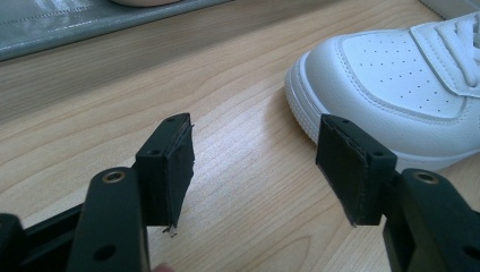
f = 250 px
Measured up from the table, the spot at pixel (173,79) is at 0 millimeters.
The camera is 144 millimeters above the table.
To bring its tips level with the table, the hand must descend 56 millimeters.
